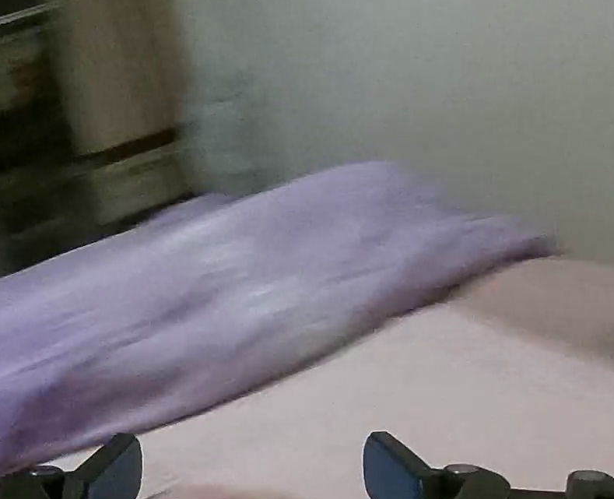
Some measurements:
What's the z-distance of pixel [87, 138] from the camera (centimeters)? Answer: Maybe 252.3cm.
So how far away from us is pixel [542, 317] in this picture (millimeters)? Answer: About 519mm.
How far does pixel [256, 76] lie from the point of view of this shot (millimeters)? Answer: The depth is 2296mm.
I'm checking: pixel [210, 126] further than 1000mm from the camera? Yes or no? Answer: Yes
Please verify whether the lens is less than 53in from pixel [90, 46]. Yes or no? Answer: No
